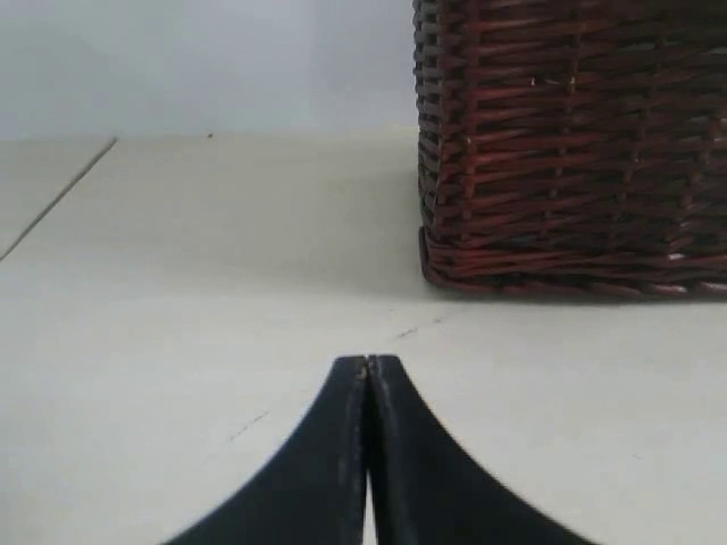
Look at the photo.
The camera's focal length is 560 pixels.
Q: How far does the camera sit from the spot at pixel <49, 312> (millimeters)? Roughly is fine.
A: approximately 424 millimetres
Q: Measure the straight-line distance from the spot at pixel <433, 369> to the spot at pixel <167, 127>. Use millimeters. Roughly is fine.
A: approximately 493 millimetres
Q: Which is the closer of the two, the spot at pixel <713, 263> or the spot at pixel <267, 468>?
A: the spot at pixel <267, 468>
